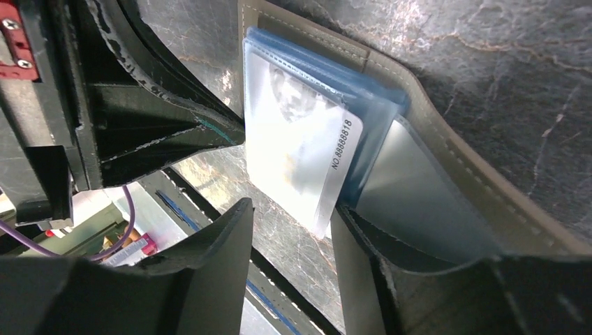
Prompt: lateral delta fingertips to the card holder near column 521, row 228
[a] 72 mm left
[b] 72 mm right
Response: b

